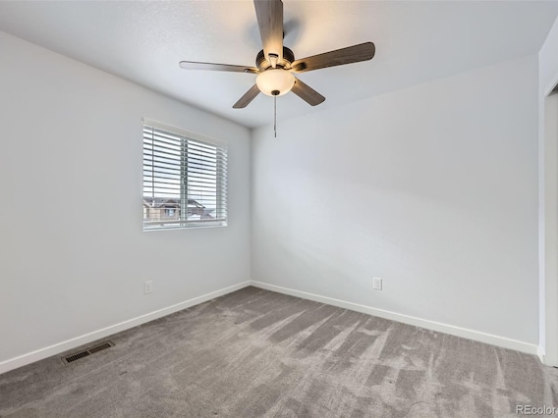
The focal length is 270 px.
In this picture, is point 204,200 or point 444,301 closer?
point 444,301

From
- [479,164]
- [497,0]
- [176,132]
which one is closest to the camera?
[497,0]

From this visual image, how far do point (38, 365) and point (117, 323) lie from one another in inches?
24.5

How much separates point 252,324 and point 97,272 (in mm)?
1536

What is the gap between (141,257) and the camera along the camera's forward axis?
2.65 meters

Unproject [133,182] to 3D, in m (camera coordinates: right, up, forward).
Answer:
(-1.46, 0.27, 2.58)

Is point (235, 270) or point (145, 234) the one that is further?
point (235, 270)

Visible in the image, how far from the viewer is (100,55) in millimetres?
2094

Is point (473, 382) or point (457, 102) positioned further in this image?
point (457, 102)

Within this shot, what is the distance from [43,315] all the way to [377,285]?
307cm

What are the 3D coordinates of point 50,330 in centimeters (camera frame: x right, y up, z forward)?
(-181, -96, 202)

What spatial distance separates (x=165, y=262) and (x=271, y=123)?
2316mm

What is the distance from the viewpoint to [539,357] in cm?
216

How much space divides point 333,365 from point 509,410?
1006 millimetres

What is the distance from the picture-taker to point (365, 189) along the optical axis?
3.04m

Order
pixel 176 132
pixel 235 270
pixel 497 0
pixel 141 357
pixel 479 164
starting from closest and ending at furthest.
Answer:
pixel 497 0 < pixel 141 357 < pixel 479 164 < pixel 176 132 < pixel 235 270

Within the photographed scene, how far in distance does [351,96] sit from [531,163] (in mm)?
1668

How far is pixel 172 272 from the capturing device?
9.60ft

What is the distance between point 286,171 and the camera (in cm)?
365

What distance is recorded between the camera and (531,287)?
2278 millimetres

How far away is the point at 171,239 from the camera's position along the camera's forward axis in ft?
9.58

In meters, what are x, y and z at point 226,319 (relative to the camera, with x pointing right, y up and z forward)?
(-0.56, -1.16, 2.78)

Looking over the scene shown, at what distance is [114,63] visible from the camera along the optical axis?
7.25 feet
